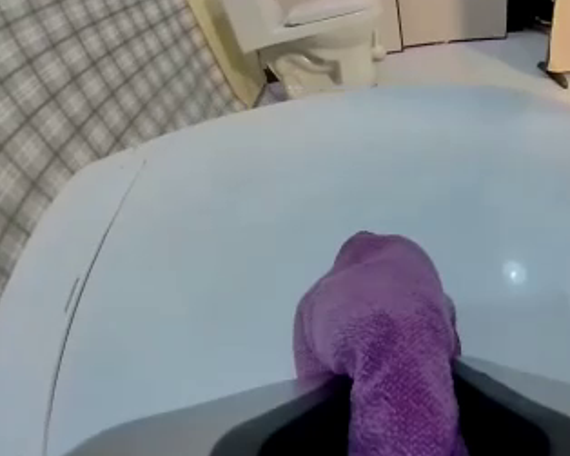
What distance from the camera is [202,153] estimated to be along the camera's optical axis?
0.288 meters

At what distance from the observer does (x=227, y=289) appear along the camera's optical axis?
0.556 ft

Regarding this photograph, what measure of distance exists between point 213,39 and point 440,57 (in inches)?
46.81

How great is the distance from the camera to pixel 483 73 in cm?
99.6

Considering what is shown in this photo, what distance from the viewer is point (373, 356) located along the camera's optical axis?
0.077 meters

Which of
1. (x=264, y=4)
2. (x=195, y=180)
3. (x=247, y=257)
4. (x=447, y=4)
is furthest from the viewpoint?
(x=447, y=4)

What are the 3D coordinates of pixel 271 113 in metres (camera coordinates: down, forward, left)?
(-0.122, 0.294, 0.019)

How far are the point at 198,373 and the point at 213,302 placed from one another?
1.60 inches

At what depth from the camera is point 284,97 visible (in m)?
1.405

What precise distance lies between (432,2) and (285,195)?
185.4cm

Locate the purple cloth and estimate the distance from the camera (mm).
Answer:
[398, 367], 72 mm

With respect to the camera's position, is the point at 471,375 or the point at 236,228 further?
the point at 236,228

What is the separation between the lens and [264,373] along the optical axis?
0.426 feet

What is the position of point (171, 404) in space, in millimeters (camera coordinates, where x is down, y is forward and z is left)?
(91, 139, 67)

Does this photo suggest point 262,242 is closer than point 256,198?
Yes

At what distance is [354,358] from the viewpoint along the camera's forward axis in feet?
0.270

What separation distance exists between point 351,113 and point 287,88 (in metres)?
1.253

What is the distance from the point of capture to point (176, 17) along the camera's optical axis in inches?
33.78
